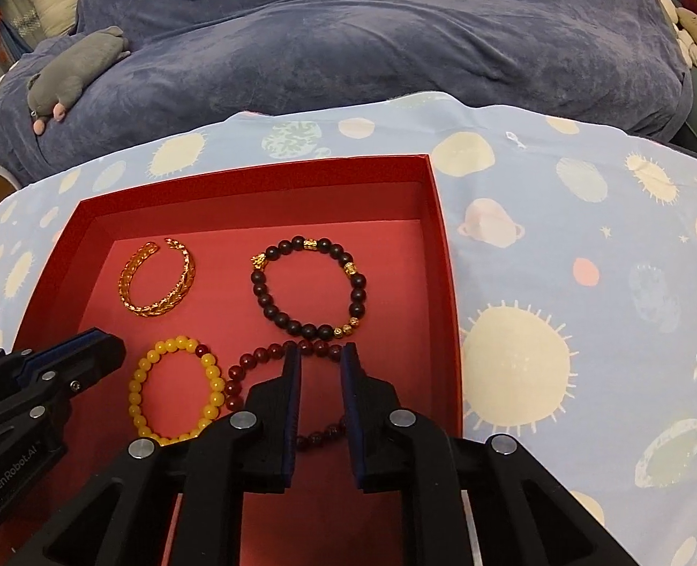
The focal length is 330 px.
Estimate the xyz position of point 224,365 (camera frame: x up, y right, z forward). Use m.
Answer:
(-0.043, -0.063, 0.158)

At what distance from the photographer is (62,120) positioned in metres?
0.620

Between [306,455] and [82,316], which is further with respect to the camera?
[82,316]

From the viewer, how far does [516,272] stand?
16.5 cm

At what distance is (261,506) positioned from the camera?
12.0 centimetres

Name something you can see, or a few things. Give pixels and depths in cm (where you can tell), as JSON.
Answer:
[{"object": "pale blue cloth", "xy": [558, 289], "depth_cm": 15.6}, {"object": "dark-red bracelet", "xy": [235, 372]}]

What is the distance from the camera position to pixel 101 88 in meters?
0.625

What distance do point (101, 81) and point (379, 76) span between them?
2.721ft

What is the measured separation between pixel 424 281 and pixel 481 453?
0.104 meters

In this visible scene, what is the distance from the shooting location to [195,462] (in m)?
0.059

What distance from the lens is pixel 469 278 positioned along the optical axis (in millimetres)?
165

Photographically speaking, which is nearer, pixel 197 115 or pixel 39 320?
pixel 39 320

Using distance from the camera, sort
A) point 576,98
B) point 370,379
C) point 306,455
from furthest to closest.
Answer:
point 576,98 → point 306,455 → point 370,379

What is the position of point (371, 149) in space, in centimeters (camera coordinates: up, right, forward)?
(9.8, 1.8, 23.2)

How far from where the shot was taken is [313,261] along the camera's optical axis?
18.3cm

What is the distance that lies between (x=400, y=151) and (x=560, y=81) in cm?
61.0

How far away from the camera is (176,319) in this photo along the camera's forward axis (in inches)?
6.88

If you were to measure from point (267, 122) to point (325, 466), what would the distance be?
0.271m
